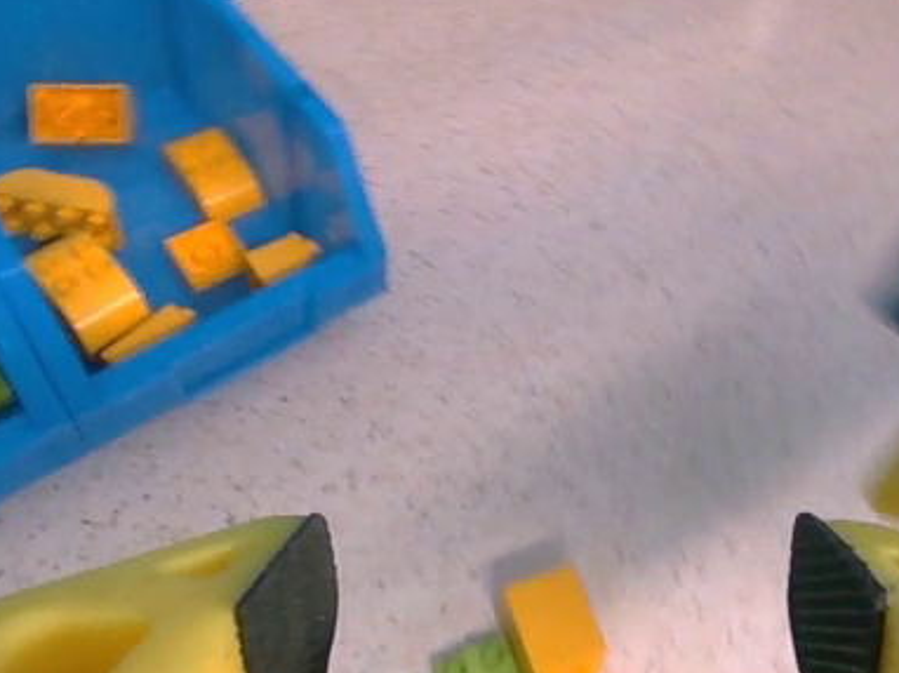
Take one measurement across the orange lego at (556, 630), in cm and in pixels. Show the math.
Real size ≈ 3.5 cm
Endpoints: (513, 647), (594, 617)
Size in pixels = √((594 - 513)² + (647 - 617)²) = 86 px
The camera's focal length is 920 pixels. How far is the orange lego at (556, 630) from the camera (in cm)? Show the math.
Distance from the camera = focal length · real size / size in pixels = 920 · 3.5 / 86 = 37.4 cm
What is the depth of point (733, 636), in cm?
40.4
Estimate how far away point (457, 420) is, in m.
0.452
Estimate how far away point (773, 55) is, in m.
0.680
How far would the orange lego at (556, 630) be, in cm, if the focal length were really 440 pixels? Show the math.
Distance from the camera = focal length · real size / size in pixels = 440 · 3.5 / 86 = 17.9 cm
